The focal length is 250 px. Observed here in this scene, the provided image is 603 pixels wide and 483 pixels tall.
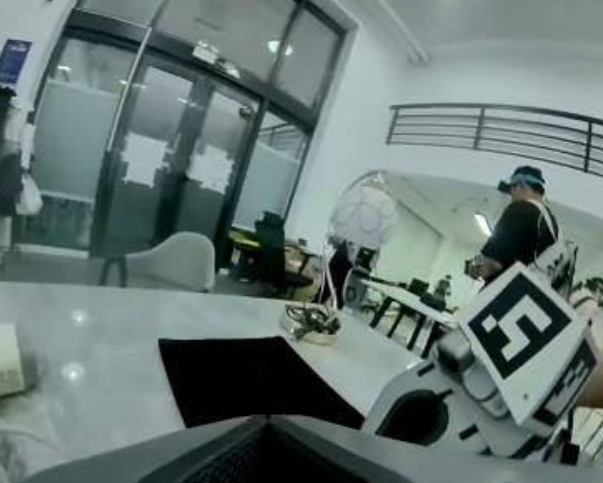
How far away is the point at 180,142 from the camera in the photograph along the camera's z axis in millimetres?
2761

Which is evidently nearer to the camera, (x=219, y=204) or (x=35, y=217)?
(x=35, y=217)

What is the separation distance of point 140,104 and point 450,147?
4.00 m

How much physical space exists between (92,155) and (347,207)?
296.9 centimetres

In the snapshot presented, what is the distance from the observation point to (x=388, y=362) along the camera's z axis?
0.57 meters

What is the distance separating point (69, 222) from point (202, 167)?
169.3cm

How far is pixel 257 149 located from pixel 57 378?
139.54 inches

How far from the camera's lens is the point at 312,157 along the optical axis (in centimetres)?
373.6

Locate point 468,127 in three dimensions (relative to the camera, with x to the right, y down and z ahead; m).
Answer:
(2.437, -1.730, 3.381)

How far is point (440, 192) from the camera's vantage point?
4115 millimetres

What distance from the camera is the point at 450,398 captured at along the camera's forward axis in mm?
154

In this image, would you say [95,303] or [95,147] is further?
[95,147]

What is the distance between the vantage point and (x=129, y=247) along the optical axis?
2.61 meters

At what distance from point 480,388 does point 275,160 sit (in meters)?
3.74

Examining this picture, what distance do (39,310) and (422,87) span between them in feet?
17.63

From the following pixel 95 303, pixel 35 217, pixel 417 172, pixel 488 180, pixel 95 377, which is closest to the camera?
pixel 95 377

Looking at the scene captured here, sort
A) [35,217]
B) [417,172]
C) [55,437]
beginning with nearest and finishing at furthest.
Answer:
[55,437]
[35,217]
[417,172]

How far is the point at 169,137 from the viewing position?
2.66 meters

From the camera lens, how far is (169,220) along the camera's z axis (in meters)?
2.87

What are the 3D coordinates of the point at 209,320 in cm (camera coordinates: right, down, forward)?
(-18.6, 15.7, 46.7)

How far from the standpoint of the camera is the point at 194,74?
2650 millimetres

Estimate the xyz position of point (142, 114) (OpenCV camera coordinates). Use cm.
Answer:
(-168.8, -150.2, 241.4)

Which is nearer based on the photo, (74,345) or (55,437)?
(55,437)
